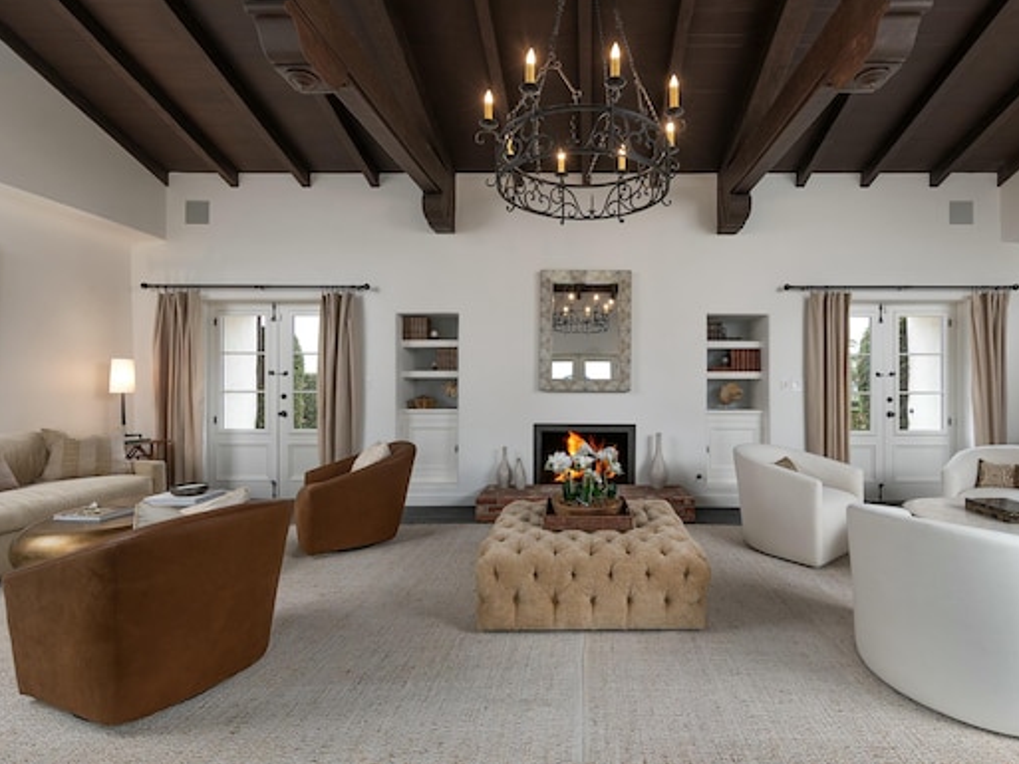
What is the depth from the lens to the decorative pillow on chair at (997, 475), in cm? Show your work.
Edge pixels: (977, 474), (1018, 474)
Real size across the line of sight ≈ 34.5 cm
Apparent size = 1018 - 977 = 41 px
Focal length ≈ 600 px
Distance = focal length · real size / apparent size = 600 · 34.5 / 41 = 504.9 cm
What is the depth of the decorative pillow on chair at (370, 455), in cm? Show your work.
Edge pixels: (350, 469), (390, 449)
Real size across the line of sight ≈ 37.0 cm
Apparent size = √((390 - 350)² + (469 - 449)²) = 45 px
Distance = focal length · real size / apparent size = 600 · 37.0 / 45 = 493.3 cm
